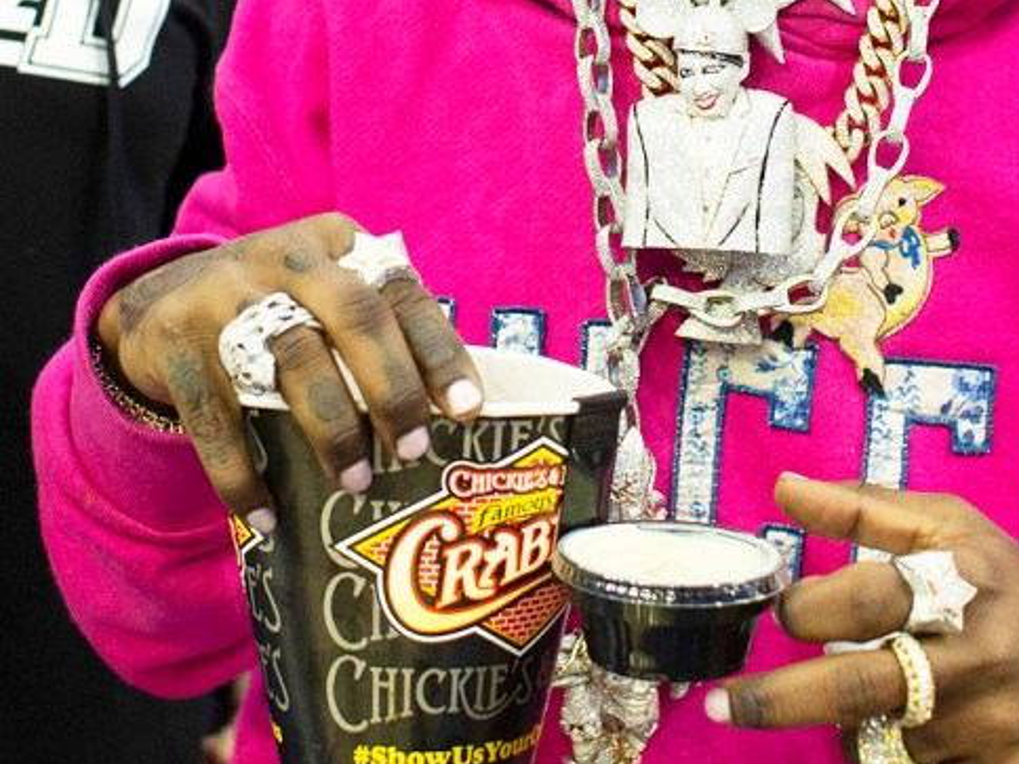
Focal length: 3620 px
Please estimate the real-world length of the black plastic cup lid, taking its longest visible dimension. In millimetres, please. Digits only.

72

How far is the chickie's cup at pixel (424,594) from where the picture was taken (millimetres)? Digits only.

1112

